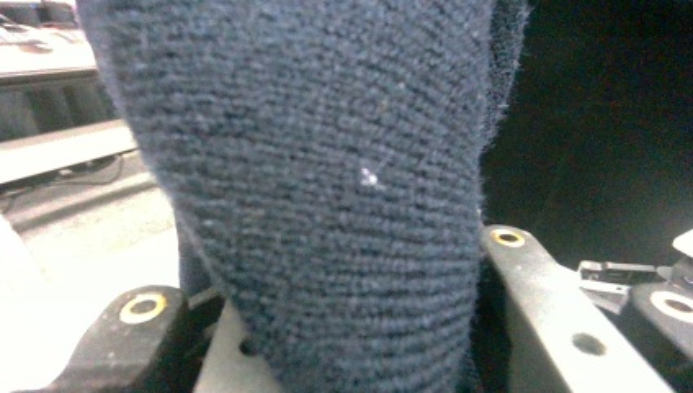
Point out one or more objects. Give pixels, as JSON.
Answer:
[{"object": "knit fabric", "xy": [327, 187]}]

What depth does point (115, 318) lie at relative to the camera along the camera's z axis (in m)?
0.065
